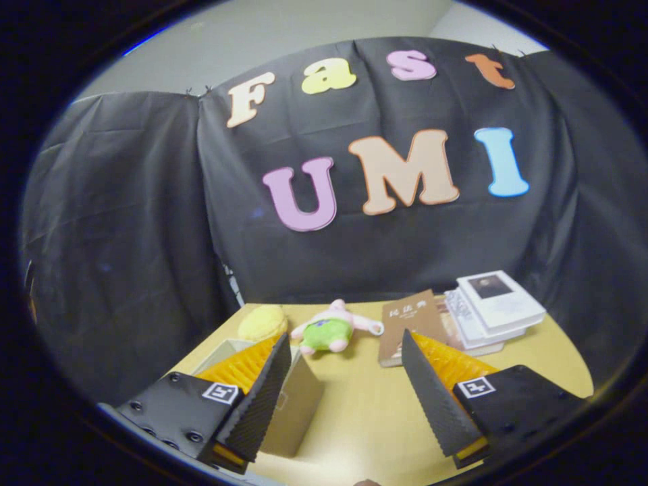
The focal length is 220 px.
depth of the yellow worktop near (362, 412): 0.31 m
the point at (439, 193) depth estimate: 0.69 m
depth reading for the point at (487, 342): 0.34 m
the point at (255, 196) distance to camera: 0.93 m
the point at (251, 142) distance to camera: 0.86 m
